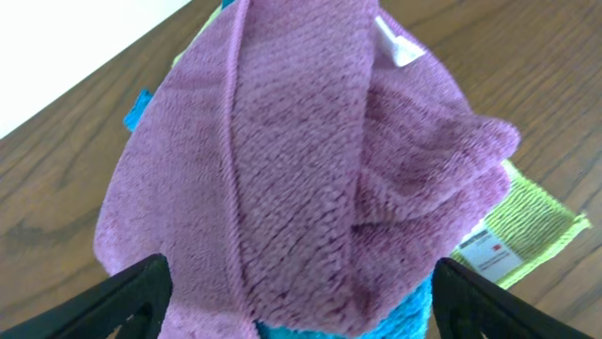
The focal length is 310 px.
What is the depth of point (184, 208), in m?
0.127
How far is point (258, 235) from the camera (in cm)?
11.4
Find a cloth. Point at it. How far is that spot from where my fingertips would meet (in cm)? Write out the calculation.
Where the fingertips would meet: at (297, 280), depth ≈ 9.5 cm
Cloth: at (308, 152), depth ≈ 11.7 cm
Ahead = object depth - fingertip depth = 11.7 - 9.5 = 2.2 cm
Right of the fingertips ≈ 0.4 cm
Down from the fingertips ≈ -4.1 cm
Straight-line distance = sqrt(ahead^2 + right^2 + down^2) = sqrt(2.2^2 + 0.4^2 + (-4.1)^2) = 4.7 cm
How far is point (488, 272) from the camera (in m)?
0.148
